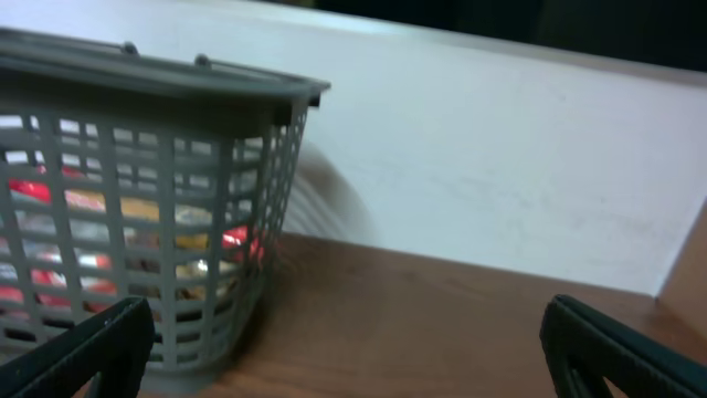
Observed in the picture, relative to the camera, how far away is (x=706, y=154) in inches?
22.62

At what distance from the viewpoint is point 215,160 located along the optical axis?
0.740 ft

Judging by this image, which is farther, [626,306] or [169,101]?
[626,306]

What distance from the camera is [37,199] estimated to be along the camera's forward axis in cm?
23.8

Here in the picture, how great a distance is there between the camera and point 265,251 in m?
0.39

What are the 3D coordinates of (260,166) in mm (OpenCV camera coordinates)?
(-65, -22, 261)

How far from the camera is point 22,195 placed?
23.5 cm

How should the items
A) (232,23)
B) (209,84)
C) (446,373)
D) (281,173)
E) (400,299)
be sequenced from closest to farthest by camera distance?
(209,84), (281,173), (446,373), (400,299), (232,23)

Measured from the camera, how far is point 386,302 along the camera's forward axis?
1.671 ft

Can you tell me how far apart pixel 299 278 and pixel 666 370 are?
19.73 inches

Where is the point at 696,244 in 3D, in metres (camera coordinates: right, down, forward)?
(0.579, 0.080, 0.594)

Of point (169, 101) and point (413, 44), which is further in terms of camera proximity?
point (413, 44)

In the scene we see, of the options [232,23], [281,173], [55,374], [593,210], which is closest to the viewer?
[55,374]

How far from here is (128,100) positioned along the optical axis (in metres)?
0.20

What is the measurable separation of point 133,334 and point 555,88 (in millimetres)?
640

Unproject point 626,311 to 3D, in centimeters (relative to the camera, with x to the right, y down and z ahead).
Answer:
(45.7, 18.8, 58.6)

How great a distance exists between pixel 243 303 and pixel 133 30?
20.24 inches

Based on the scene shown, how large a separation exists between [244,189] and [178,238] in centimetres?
5.8

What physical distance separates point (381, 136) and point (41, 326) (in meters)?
0.48

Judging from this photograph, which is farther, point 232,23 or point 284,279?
point 232,23

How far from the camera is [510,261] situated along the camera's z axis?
2.152ft

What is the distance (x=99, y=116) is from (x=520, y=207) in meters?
0.61

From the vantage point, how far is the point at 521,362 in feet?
1.42
